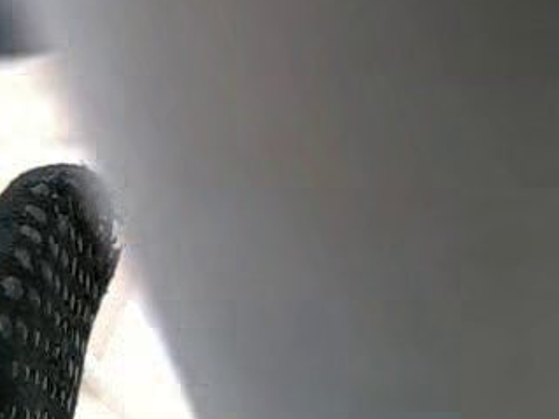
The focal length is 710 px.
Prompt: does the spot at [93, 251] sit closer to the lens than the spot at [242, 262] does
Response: No.

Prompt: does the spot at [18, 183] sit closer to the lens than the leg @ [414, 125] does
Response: No.

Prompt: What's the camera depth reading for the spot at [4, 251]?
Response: 73 mm.

